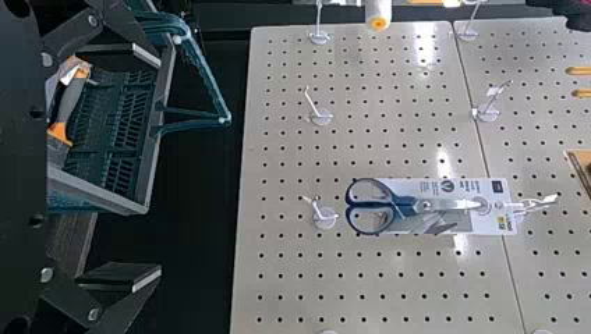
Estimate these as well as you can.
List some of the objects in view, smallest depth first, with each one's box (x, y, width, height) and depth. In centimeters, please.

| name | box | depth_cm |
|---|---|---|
| blue scissors | [346, 178, 135, 57] | 37.7 |
| white pegboard | [459, 18, 132, 316] | 43.2 |
| white pegboard hook | [495, 193, 64, 31] | 45.1 |
| white pegboard hook | [302, 196, 37, 34] | 46.0 |
| white pegboard hook | [471, 79, 42, 43] | 50.7 |
| white pegboard hook | [304, 86, 29, 41] | 52.4 |
| white pegboard | [231, 22, 292, 312] | 53.4 |
| white pegboard hook | [457, 0, 31, 42] | 57.7 |
| white pegboard hook | [308, 0, 22, 45] | 58.7 |

